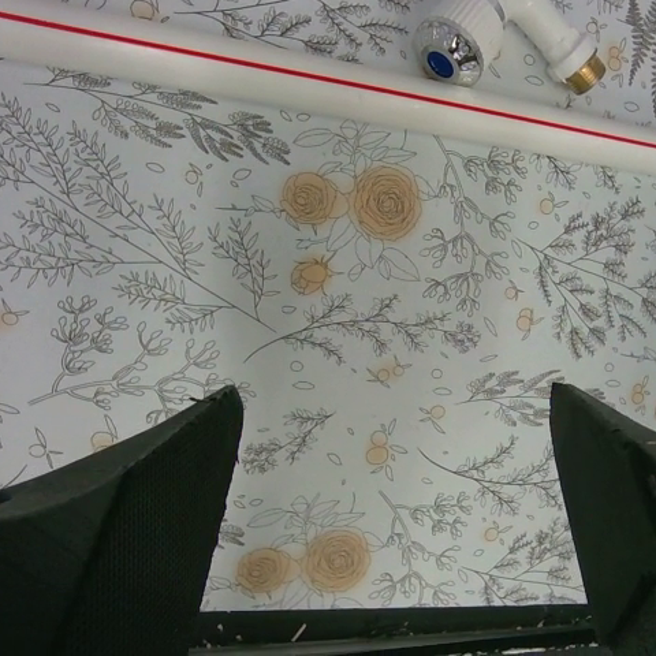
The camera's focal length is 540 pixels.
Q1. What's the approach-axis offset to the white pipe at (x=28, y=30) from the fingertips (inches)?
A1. Something like 6.3 in.

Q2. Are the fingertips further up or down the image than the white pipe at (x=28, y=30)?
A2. In the image, the fingertips appear further down.

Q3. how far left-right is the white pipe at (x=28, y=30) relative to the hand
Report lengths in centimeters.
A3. Roughly 15.6 cm left.

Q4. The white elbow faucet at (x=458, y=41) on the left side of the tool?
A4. No

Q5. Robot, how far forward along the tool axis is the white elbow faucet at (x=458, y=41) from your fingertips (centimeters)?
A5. 18.1 cm ahead.

